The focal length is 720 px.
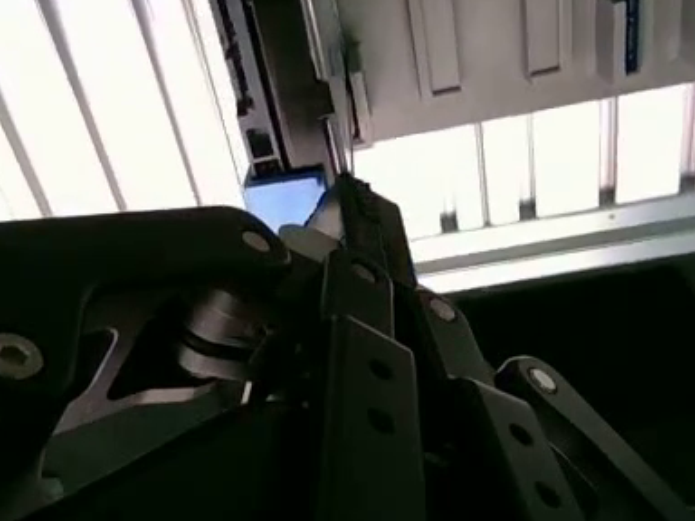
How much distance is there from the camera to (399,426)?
85 millimetres

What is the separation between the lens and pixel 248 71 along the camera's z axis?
16.9cm

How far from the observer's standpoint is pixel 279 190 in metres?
0.182

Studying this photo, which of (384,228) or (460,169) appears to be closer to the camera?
(384,228)

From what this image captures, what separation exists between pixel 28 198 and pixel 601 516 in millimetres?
325

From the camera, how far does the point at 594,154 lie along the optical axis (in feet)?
1.152

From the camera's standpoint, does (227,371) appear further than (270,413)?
Yes

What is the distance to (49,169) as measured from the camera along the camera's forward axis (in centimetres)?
34.4

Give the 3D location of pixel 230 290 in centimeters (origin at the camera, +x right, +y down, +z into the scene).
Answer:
(-1.8, 0.5, 10.7)

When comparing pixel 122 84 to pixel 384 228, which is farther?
pixel 122 84

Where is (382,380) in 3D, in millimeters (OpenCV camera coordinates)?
(4, 15, 92)

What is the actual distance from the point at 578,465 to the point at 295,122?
0.344ft

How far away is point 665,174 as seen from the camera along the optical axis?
0.359 m

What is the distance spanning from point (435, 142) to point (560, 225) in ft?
0.267

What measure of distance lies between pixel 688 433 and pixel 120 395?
1112 millimetres

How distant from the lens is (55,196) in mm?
352

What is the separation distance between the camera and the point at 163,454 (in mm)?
74

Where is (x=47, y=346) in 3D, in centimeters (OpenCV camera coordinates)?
(-3.3, 0.9, 7.6)

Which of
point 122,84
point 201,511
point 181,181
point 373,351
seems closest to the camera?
point 201,511

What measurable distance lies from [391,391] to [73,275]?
0.042 meters

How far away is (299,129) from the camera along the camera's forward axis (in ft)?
0.581

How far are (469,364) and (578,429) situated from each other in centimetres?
1.9

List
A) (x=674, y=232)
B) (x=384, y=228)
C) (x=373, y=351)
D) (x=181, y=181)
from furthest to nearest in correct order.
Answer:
1. (x=674, y=232)
2. (x=181, y=181)
3. (x=384, y=228)
4. (x=373, y=351)
